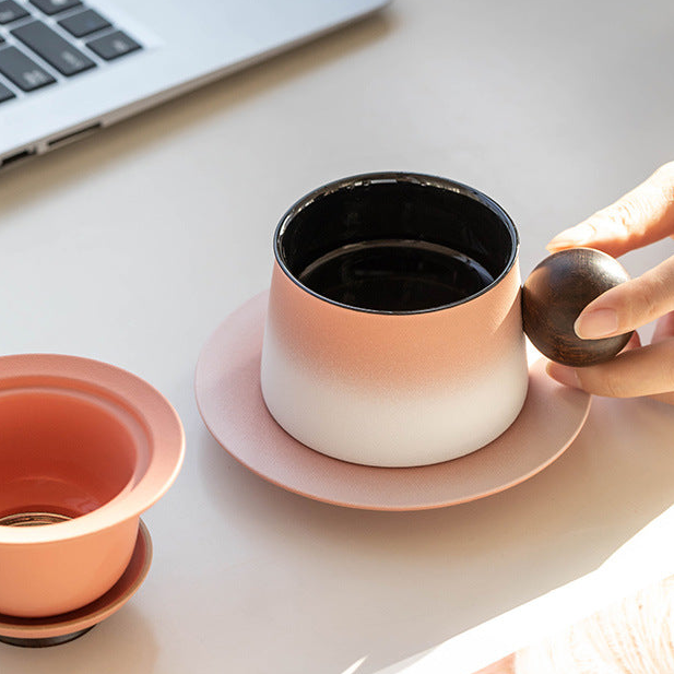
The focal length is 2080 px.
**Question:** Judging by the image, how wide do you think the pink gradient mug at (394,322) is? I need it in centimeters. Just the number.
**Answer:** 8.9

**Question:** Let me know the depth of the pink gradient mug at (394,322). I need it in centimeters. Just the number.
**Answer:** 70.1

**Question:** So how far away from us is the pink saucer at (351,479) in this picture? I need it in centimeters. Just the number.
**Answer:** 73.2

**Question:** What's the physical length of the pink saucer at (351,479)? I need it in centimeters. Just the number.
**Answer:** 12.9

